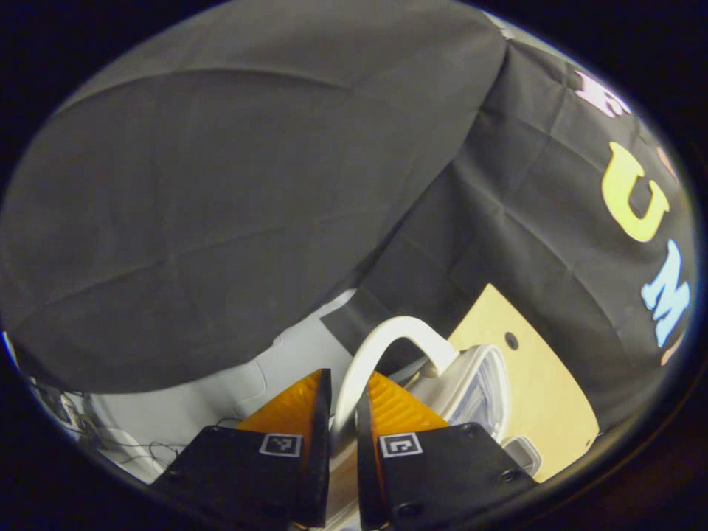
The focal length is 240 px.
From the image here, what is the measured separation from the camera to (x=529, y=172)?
59.8 centimetres

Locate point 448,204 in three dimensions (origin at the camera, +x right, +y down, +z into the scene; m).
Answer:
(0.376, -0.274, 0.854)

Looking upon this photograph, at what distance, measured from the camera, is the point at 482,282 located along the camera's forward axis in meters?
0.82

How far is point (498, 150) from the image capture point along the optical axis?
2.141 feet

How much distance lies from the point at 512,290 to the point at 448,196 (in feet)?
1.57

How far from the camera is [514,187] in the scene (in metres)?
0.66

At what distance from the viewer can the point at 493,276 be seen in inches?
30.92

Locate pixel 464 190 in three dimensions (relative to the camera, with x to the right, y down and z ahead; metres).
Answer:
(0.425, -0.327, 0.796)

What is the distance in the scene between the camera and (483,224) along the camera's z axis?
77.6cm

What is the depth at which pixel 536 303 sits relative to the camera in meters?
0.67

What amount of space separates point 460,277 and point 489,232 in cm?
23.6

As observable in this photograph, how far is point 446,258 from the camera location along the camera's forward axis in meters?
0.91

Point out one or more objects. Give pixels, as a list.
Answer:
- suitcase (473,383)

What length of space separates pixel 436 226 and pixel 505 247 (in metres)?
0.30
